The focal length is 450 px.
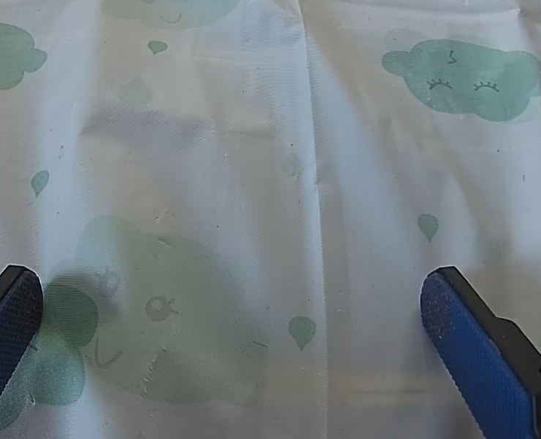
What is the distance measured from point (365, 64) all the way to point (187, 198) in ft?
0.277

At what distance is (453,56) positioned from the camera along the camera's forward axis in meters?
0.164

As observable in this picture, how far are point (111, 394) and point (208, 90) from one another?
9.9cm

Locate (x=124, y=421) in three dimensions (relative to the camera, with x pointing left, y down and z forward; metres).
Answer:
(0.034, 0.051, 0.098)

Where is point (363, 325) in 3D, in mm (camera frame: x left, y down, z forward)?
(-24, 28, 114)

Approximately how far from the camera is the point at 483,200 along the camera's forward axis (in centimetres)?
13.4

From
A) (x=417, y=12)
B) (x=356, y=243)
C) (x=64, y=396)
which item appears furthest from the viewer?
(x=417, y=12)

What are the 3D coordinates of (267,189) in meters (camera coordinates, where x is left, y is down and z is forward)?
(0.001, -0.009, 0.129)

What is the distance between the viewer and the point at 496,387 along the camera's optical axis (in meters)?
0.076

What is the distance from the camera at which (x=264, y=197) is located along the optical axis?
0.420 feet

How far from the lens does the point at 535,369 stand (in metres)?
0.071

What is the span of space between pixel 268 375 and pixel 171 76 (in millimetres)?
101

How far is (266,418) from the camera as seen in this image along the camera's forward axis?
102 mm

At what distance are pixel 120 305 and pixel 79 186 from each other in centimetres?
3.9

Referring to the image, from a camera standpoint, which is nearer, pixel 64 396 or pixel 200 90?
pixel 64 396

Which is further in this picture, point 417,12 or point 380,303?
point 417,12

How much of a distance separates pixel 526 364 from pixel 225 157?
98 millimetres

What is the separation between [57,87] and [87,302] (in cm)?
8.0

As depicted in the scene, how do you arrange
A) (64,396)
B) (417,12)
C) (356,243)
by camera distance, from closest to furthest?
(64,396) < (356,243) < (417,12)

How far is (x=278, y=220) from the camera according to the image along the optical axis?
0.125 m

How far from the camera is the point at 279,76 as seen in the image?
14.8cm

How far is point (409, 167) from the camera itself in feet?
0.450

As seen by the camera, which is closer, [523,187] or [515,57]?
[523,187]
